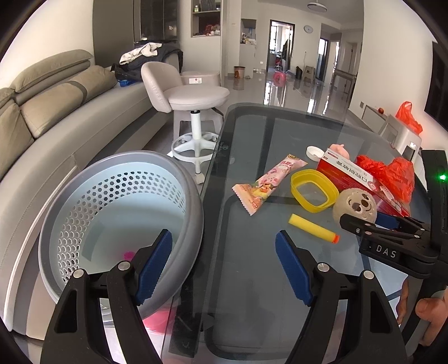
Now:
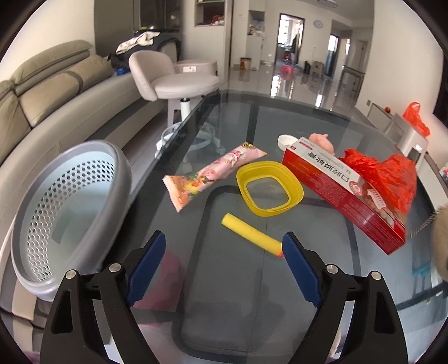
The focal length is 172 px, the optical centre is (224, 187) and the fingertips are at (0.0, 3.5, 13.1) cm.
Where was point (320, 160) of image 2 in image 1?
[345, 167]
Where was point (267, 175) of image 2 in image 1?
[308, 181]
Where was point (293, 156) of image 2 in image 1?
[326, 164]
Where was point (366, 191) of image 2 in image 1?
[379, 188]
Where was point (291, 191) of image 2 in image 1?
[328, 192]
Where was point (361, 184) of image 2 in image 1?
[374, 182]
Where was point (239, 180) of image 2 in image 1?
[292, 185]
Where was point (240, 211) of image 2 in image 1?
[297, 211]
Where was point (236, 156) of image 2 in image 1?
[289, 166]
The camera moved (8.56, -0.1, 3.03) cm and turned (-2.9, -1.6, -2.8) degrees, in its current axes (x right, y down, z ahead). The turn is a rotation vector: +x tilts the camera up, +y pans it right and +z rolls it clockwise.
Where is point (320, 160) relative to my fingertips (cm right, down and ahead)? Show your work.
Match in image 1: (345, 167)
Lens distortion: too large to triangulate
Estimated depth ≈ 19.2 cm
Right of the camera ≈ 12.2 cm
Down from the camera ≈ -3.4 cm
From the fingertips = (right, down, depth) - fingertips = (12.2, -3.4, 19.2) - (0.0, 3.5, 13.1) = (12.2, -6.9, 6.1) cm
Between the fingers? no
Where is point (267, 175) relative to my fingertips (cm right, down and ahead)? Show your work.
Match in image 1: (308, 181)
Lens distortion: too large to triangulate
Estimated depth ≈ 21.5 cm
Right of the camera ≈ 5.6 cm
Down from the camera ≈ -1.5 cm
From the fingertips = (right, down, depth) - fingertips = (5.6, -1.5, 21.5) - (0.0, 3.5, 13.1) = (5.6, -5.0, 8.4) cm
Between the fingers? no
